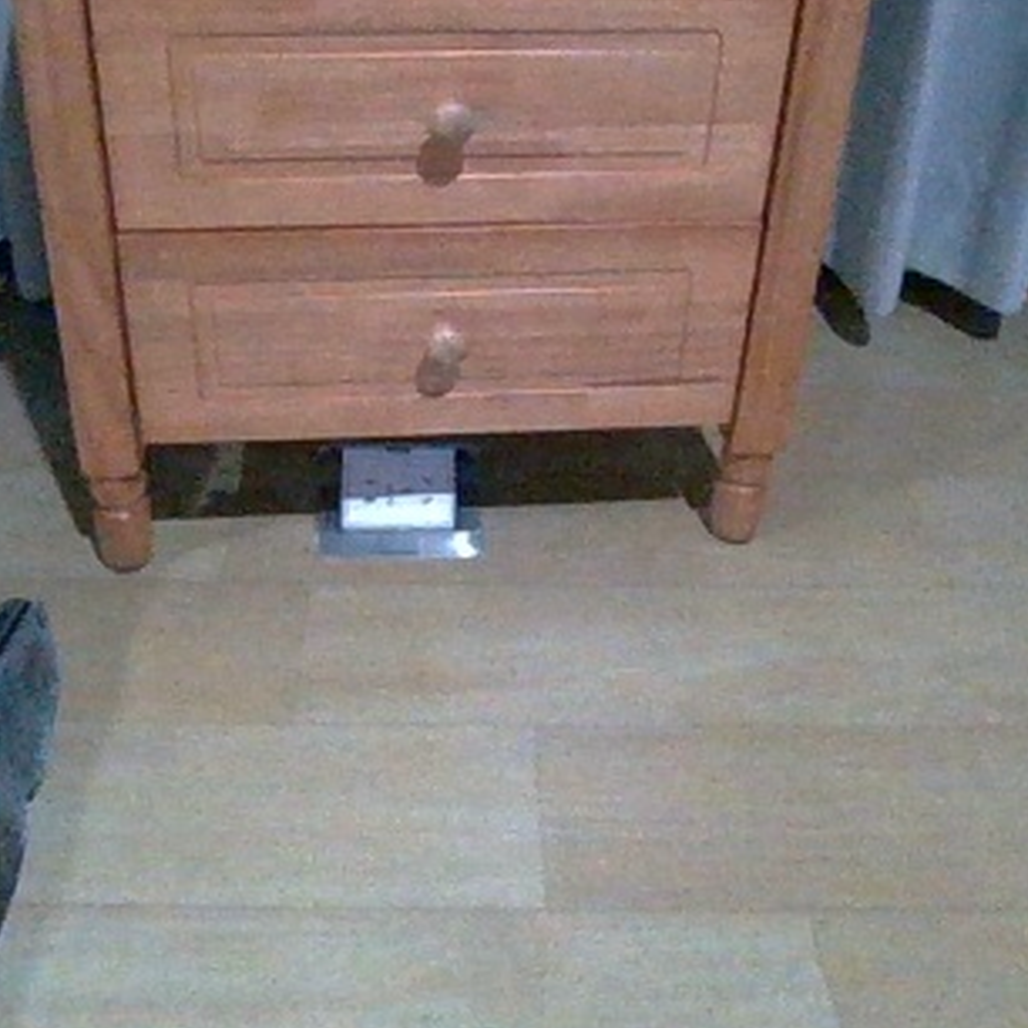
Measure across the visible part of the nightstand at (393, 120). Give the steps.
Real span ≈ 43.8 cm
Edges: (31, 138), (846, 98)
Span in the image = √((846 − 31)² + (138 − 98)²) = 816 px
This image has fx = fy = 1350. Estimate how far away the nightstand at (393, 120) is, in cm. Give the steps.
Distance from the camera = focal length × real span ÷ span in the image = 1350 × 43.8 ÷ 816 = 72.5 cm
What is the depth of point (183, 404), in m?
0.79
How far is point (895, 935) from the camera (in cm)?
66.8
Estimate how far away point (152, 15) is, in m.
0.68
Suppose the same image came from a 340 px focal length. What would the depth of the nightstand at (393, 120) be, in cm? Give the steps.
Distance from the camera = focal length × real span ÷ span in the image = 340 × 43.8 ÷ 816 = 18.2 cm
